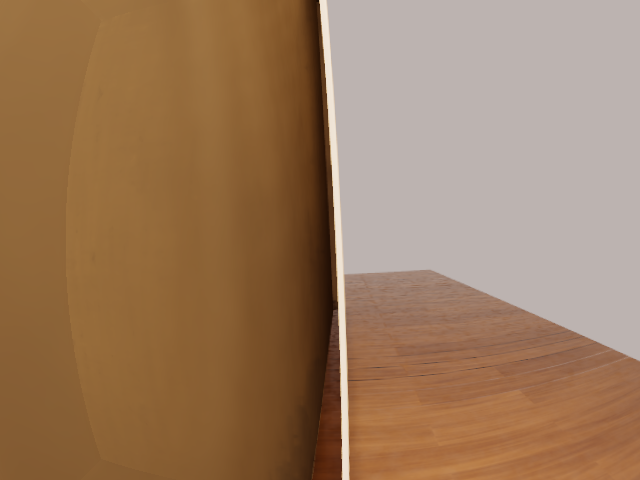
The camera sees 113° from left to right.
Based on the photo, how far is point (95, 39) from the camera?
0.323 ft

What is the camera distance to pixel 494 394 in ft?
3.356

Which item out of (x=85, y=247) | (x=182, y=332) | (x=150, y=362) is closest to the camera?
(x=85, y=247)

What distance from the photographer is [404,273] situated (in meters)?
4.672

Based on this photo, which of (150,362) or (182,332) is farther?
(182,332)

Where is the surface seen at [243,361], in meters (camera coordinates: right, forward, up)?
(-0.075, 0.296, -0.119)

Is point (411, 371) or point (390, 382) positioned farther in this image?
point (411, 371)

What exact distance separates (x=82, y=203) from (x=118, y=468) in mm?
116

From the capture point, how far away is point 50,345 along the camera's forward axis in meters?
0.081

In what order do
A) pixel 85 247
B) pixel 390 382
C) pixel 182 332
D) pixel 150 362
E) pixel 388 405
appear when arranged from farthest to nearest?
pixel 390 382 > pixel 388 405 > pixel 182 332 > pixel 150 362 > pixel 85 247

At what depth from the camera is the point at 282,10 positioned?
59.9cm

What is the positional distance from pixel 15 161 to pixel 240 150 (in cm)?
26.4

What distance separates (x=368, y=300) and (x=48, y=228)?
3001 millimetres

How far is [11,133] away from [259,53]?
0.408m

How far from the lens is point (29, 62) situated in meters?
0.067

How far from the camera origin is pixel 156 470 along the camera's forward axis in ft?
0.411

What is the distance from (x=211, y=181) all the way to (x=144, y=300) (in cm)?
12.5

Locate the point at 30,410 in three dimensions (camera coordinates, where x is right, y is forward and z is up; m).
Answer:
(-0.094, 0.064, -0.055)

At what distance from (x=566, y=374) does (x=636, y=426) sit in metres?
0.483

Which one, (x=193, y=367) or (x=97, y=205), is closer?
(x=97, y=205)

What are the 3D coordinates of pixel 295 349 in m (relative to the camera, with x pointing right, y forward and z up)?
(-0.048, 0.613, -0.216)

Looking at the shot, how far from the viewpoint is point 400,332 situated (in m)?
1.948

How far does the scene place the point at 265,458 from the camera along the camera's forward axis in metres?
0.326
